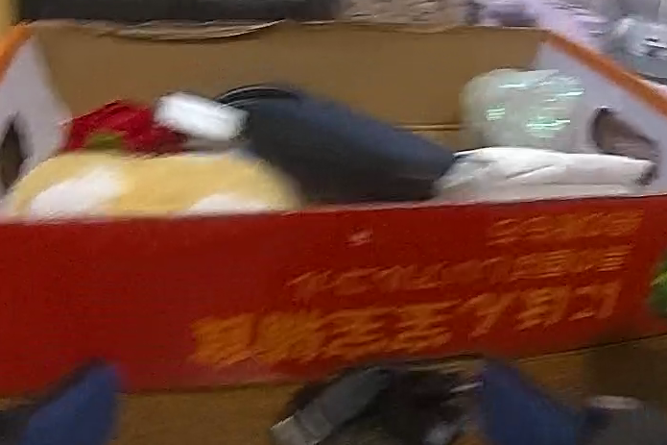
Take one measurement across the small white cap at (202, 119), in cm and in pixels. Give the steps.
Real size ~ 3.3 cm
Opposite edges: (156, 104), (240, 133)
Size in pixels = sqrt((240 - 156)**2 + (133 - 104)**2) = 89 px
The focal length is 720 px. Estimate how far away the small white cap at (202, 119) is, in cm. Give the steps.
Distance = focal length * real size / size in pixels = 720 * 3.3 / 89 = 26.7 cm
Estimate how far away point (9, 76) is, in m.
0.323
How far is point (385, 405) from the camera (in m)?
0.217
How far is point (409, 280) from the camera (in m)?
0.221
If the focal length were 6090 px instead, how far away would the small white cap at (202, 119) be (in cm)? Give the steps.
Distance = focal length * real size / size in pixels = 6090 * 3.3 / 89 = 225.8 cm
